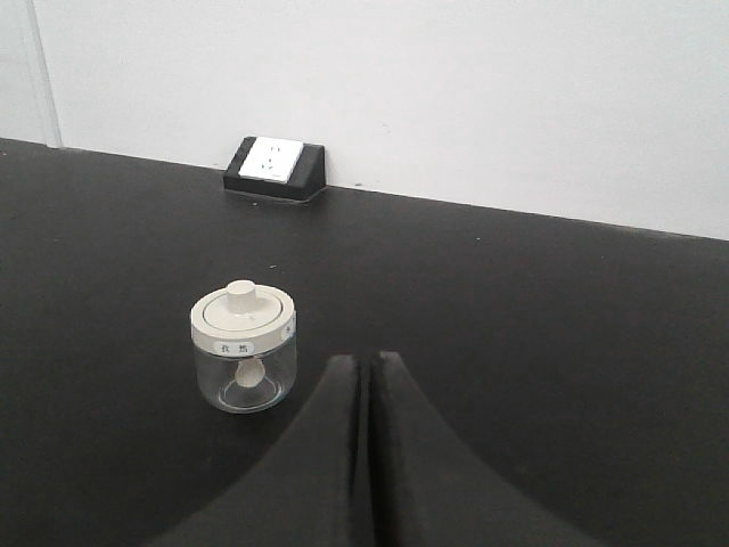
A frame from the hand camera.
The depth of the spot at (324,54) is 87.3 cm.
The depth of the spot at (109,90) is 103.8 cm.
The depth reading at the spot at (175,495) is 38.5 cm.
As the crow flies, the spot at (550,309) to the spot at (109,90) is 87.3 cm.
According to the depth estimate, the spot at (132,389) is 48.3 cm from the camera.
